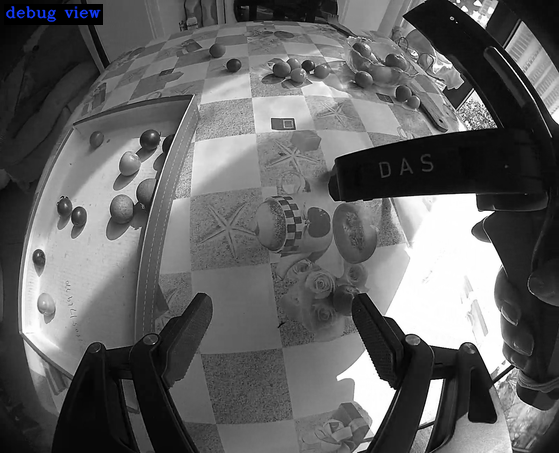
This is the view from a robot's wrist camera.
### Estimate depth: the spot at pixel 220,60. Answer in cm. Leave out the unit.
25

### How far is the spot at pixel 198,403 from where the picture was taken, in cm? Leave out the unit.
13

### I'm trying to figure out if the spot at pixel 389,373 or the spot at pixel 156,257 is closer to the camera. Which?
spot at pixel 389,373

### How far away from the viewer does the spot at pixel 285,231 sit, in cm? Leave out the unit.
17

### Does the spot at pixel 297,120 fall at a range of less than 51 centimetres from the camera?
Yes

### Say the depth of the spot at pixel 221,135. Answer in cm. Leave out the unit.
20

